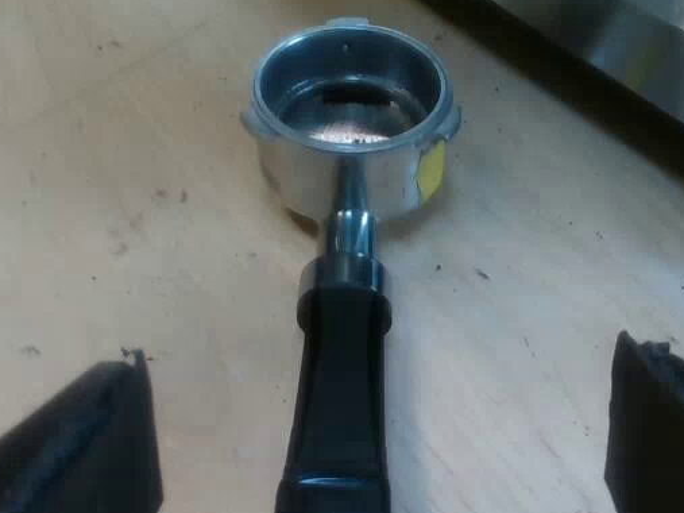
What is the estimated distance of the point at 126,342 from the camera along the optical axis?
0.234 metres

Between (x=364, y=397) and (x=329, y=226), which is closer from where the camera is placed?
(x=364, y=397)

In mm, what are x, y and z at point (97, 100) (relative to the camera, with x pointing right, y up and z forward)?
(-84, 54, 289)

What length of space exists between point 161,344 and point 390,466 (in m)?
0.072

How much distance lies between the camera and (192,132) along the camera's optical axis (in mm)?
281

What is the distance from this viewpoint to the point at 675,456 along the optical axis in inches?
3.67

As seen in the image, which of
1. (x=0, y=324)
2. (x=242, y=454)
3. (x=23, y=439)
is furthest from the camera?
(x=0, y=324)

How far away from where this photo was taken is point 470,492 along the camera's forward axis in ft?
0.689

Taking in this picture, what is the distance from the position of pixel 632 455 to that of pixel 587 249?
0.519 ft

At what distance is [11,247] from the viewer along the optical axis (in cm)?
25.2

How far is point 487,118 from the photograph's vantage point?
0.289 meters

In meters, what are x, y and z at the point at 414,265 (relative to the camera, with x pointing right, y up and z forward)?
(0.022, -0.003, 0.251)

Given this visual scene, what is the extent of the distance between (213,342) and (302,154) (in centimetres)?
5.9

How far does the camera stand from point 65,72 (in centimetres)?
29.7

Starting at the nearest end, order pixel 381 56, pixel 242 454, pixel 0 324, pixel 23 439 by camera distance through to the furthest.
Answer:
pixel 23 439, pixel 242 454, pixel 0 324, pixel 381 56

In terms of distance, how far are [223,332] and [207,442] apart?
33 mm

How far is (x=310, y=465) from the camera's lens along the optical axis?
18.3 centimetres

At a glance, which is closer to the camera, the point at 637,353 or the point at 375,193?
the point at 637,353

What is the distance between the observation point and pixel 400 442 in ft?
0.715

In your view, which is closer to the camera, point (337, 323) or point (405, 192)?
point (337, 323)

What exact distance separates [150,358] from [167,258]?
0.034m

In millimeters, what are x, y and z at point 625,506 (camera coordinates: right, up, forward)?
(37, -33, 108)

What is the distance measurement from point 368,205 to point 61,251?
0.093 m
